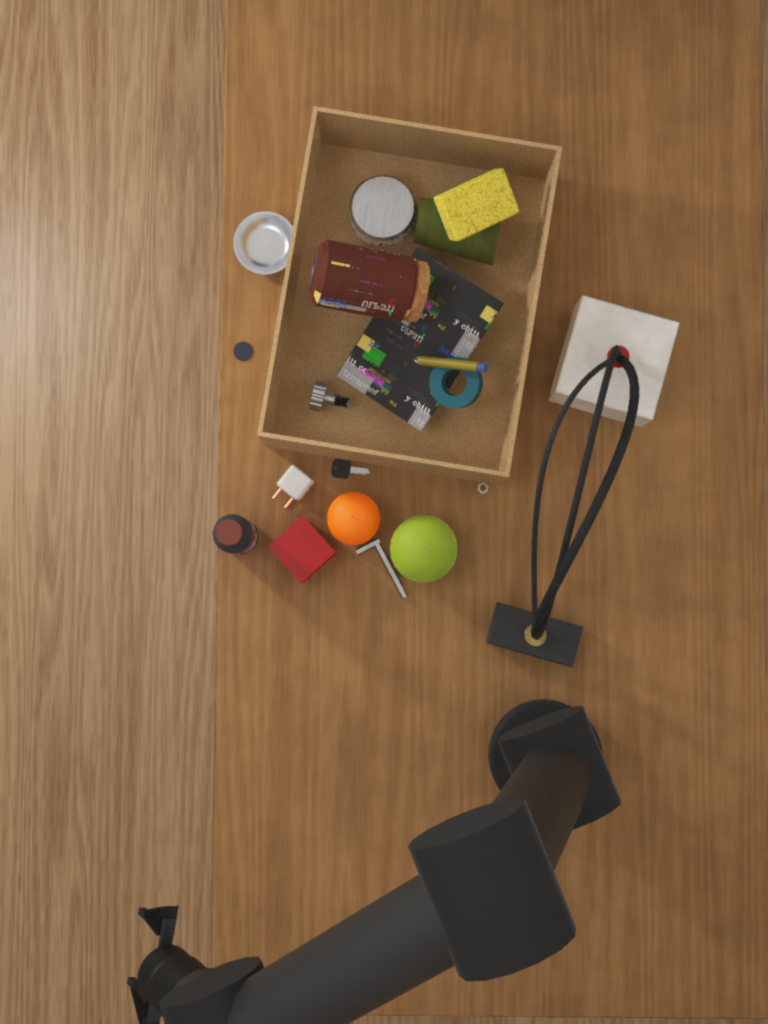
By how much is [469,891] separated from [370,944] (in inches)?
5.00

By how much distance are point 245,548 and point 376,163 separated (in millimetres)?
524

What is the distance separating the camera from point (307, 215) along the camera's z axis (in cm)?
171.4

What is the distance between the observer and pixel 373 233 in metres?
1.697

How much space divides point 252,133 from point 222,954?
103.3 cm

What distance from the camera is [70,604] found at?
2.311 m

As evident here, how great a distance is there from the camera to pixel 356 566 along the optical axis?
5.614ft

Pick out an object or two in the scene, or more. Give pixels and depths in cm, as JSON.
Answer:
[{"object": "book", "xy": [432, 335], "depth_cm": 166.7}]

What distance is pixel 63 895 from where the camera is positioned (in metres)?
2.283

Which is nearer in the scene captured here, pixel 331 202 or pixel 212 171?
pixel 331 202

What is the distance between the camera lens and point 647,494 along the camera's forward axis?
1.718 metres

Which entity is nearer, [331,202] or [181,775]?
[331,202]

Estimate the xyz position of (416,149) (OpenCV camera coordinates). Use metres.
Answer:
(0.041, -0.453, 1.703)

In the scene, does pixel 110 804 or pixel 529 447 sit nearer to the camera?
pixel 529 447

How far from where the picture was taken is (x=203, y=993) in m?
1.276

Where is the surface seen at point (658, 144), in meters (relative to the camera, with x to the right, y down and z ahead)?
(0.351, -0.471, 1.744)

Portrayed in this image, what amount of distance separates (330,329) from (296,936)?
0.758 m

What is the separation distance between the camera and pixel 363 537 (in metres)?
1.665
